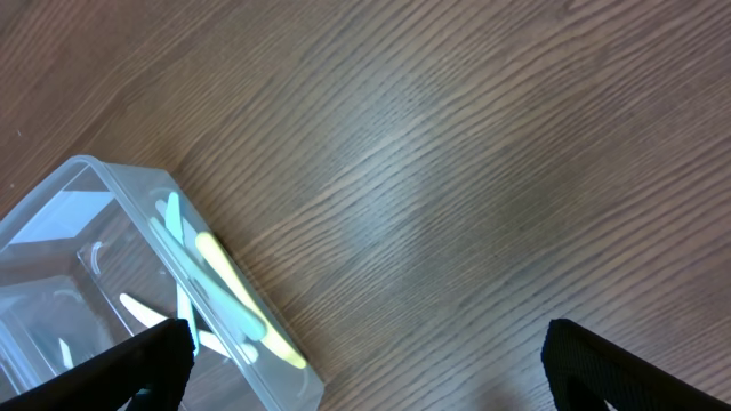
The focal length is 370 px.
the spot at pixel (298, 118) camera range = 366 mm
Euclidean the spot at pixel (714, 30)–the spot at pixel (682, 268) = 193 mm
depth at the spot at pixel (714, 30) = 292 mm
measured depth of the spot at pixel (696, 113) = 299 mm
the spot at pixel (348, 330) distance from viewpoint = 373 mm
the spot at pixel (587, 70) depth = 312 mm
